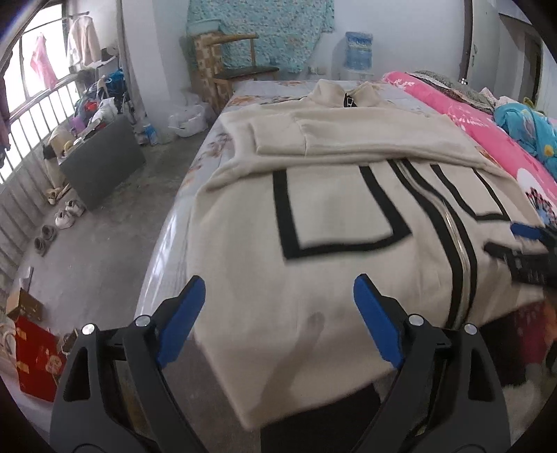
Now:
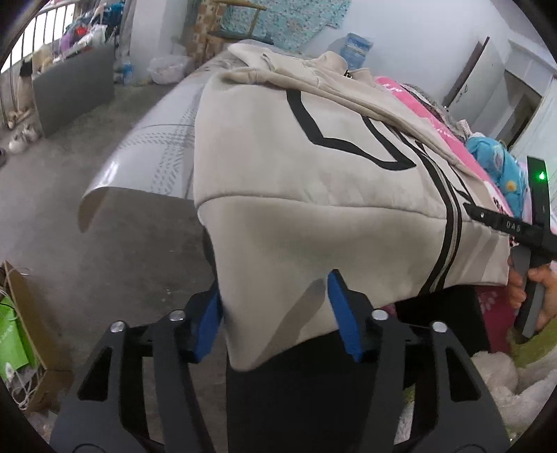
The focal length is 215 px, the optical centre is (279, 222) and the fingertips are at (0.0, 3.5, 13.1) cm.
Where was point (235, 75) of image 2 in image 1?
[216, 181]
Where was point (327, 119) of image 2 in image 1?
[311, 206]
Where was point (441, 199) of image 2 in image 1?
[445, 258]
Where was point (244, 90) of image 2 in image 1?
[226, 200]
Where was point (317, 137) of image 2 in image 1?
[292, 252]
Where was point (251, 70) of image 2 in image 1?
[232, 167]
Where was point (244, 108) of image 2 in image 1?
[222, 238]
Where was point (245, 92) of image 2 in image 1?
[227, 205]
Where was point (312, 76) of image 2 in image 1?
[299, 138]
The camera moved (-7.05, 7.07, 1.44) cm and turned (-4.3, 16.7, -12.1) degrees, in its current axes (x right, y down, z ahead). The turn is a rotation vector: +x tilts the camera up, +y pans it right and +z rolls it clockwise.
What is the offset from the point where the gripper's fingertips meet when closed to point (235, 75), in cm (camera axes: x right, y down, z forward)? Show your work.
Match in image 1: (216, 181)
Lens distortion: too large to triangulate
Depth ≈ 17.9 cm
Right of the camera ≈ -4.5 cm
Down from the camera ≈ -15.1 cm
From the fingertips = (right, down, depth) - fingertips = (-4.5, -15.1, 17.9) - (0.0, 3.5, 13.1) = (-4.5, -18.6, 4.8) cm
Would the fingertips close on that exact spot? no
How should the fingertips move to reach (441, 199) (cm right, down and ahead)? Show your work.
Match in image 1: (445, 258)
Lens distortion: too large to triangulate
Depth ≈ 16.8 cm
Right of the camera ≈ 16.1 cm
Down from the camera ≈ -2.3 cm
From the fingertips = (right, down, depth) - fingertips = (16.1, -2.3, 16.8) - (0.0, 3.5, 13.1) = (16.1, -5.8, 3.7) cm
Would the fingertips close on that exact spot? no
